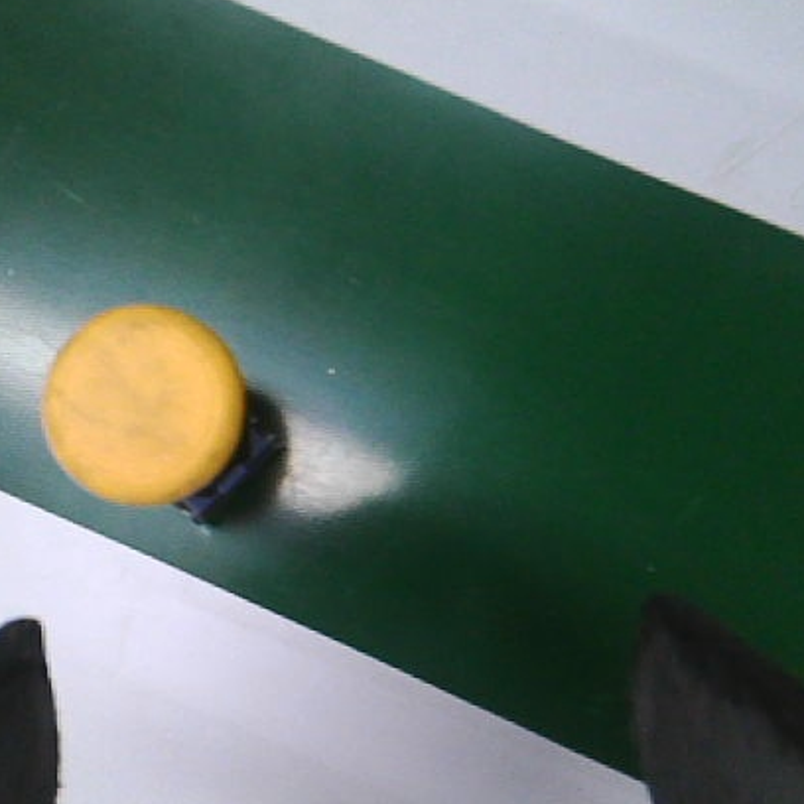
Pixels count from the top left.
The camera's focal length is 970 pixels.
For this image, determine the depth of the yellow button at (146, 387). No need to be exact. Somewhere near 7 in.
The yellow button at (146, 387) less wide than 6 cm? Yes.
